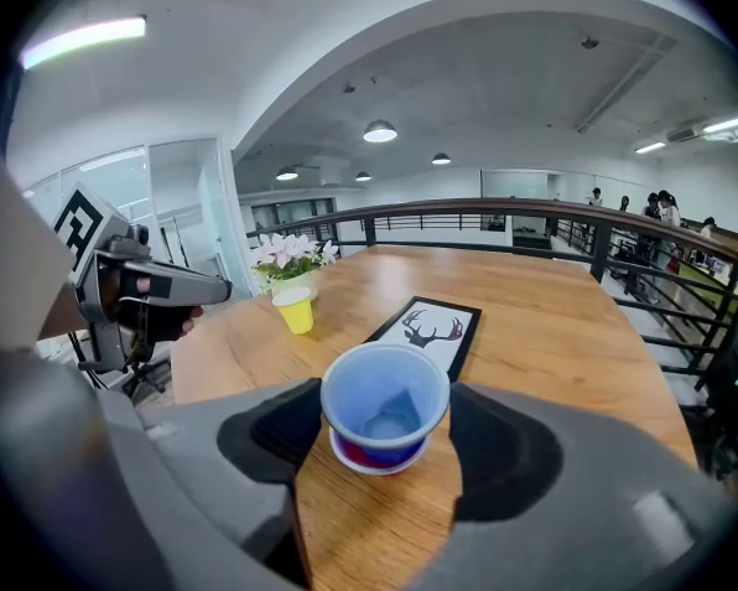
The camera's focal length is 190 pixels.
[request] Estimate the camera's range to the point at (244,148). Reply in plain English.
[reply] Looks like 180.6 centimetres.
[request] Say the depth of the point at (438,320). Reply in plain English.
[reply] Roughly 33.3 centimetres from the viewpoint.
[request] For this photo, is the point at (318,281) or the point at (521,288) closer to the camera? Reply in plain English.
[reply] The nearer one is the point at (521,288).
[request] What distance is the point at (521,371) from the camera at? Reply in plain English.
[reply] Close to 20.4 centimetres.
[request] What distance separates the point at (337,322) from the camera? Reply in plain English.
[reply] About 38.9 centimetres from the camera.
